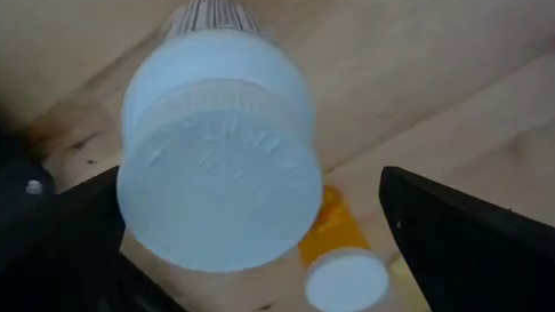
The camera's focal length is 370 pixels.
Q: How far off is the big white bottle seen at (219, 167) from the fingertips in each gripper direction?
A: Left by 12mm, then up by 17mm, then back by 21mm.
